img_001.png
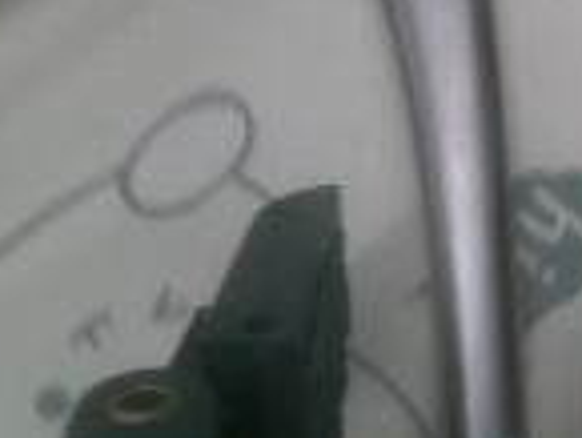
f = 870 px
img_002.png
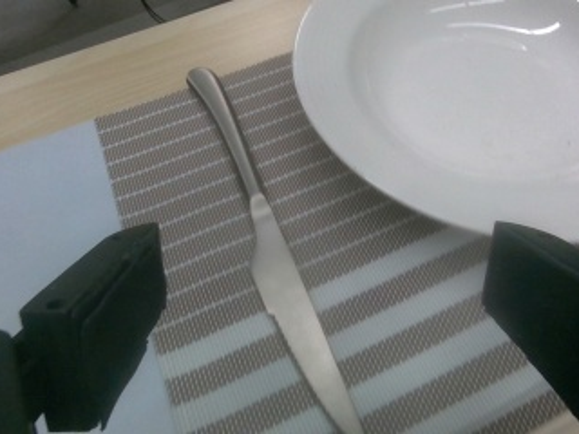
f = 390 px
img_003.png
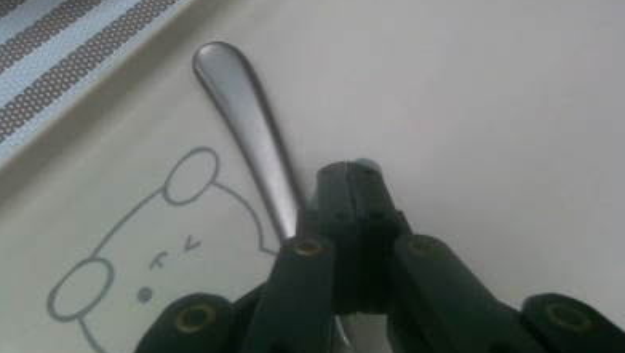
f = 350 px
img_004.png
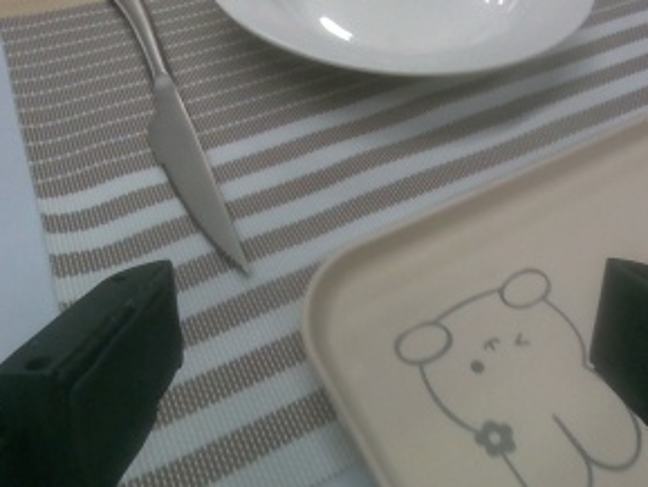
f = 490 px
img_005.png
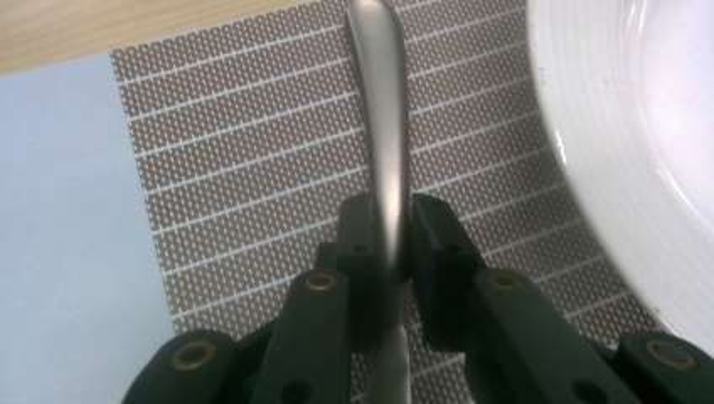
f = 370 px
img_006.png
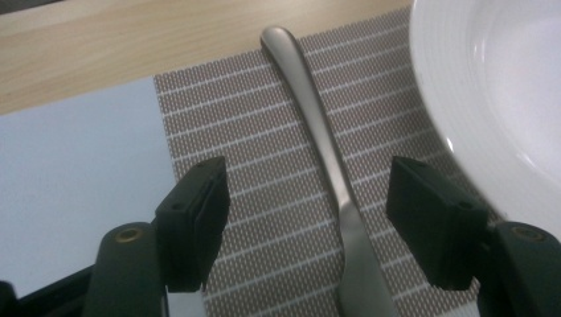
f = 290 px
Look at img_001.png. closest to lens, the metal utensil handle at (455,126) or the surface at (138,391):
The surface at (138,391)
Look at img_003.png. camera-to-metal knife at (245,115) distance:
119 mm
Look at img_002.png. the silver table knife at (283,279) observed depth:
185 mm
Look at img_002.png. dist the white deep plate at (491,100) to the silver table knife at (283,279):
156 mm
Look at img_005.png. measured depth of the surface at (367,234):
82 mm
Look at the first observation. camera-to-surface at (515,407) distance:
119 mm
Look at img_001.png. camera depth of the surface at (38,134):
133 mm
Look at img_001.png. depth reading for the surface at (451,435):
119 mm
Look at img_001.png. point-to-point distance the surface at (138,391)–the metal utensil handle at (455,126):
72 mm
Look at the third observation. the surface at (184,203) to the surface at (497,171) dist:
106 mm
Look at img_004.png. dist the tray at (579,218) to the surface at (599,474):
102 mm
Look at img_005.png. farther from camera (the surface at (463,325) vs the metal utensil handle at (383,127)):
The metal utensil handle at (383,127)
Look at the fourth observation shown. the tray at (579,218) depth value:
202 mm
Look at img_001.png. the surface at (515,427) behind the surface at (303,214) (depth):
24 mm
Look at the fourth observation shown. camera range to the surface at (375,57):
222 mm
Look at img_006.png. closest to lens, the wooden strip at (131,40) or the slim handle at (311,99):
The slim handle
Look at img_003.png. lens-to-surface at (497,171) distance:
119 mm
